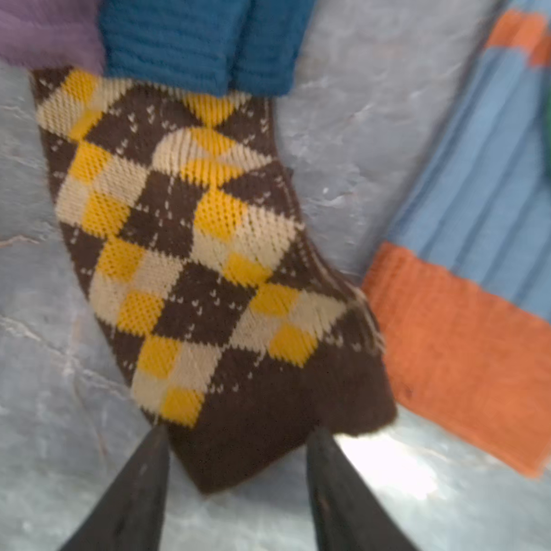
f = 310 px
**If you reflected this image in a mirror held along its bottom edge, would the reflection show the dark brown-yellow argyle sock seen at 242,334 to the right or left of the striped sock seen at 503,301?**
left

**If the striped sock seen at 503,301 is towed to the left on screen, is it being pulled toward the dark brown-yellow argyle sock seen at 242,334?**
yes

